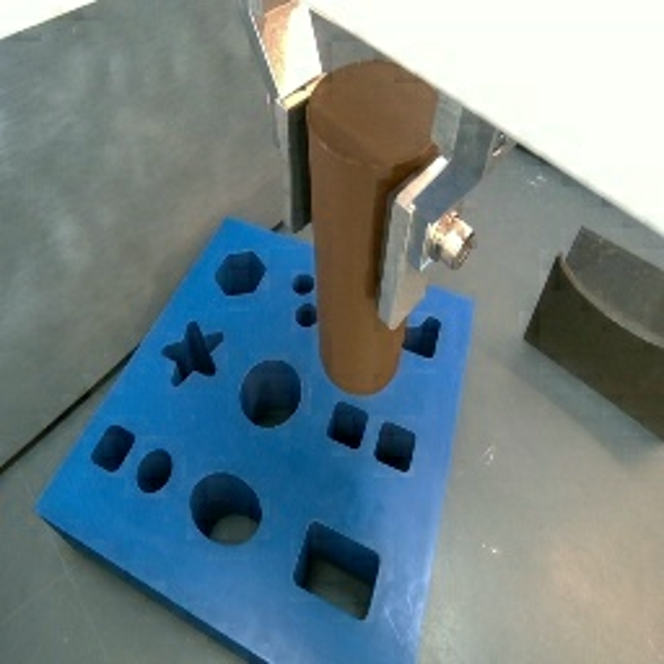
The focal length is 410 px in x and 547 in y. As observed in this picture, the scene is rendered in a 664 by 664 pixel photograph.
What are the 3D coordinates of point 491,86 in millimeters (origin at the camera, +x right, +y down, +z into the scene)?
(28, -32, 68)

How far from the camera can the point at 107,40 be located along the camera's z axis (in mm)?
352

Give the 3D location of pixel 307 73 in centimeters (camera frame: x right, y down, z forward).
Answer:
(-0.6, -6.7, 13.9)

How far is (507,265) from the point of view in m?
0.415

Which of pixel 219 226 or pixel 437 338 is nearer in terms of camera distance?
pixel 437 338

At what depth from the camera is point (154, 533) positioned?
23.4 cm

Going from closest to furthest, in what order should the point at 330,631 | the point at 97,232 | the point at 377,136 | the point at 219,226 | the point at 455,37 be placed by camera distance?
the point at 455,37 < the point at 377,136 < the point at 330,631 < the point at 97,232 < the point at 219,226

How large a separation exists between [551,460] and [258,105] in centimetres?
37.4

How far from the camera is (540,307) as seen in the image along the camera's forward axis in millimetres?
340

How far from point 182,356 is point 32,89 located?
0.664 ft

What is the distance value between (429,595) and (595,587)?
0.109m

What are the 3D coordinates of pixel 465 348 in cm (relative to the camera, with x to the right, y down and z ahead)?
(10.4, 0.8, 29.9)

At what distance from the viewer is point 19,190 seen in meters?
0.315

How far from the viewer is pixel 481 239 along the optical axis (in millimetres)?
436

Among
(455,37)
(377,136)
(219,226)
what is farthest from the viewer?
(219,226)

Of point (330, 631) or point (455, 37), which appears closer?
point (455, 37)

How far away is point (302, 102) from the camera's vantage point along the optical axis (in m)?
0.139

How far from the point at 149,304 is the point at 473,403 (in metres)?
0.290

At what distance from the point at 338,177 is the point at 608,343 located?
291mm

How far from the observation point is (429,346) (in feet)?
1.082

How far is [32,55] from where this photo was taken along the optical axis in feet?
1.055

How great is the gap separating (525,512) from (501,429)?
51mm

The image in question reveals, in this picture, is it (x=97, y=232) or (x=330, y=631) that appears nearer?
(x=330, y=631)
